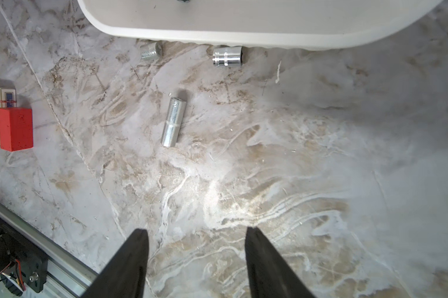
Would you say the stubby socket at x=227, y=56 is less than 7 inches from the gripper's fingertips? Answer yes or no. yes
Relative to my fingertips, how far to the side is the long socket at x=173, y=121, in inches? Leave out the unit. Positive means left. +1.0
Is the long socket at x=173, y=121 still farther away than 9.6 inches along the line the tool tip is pointing? Answer yes or no. no
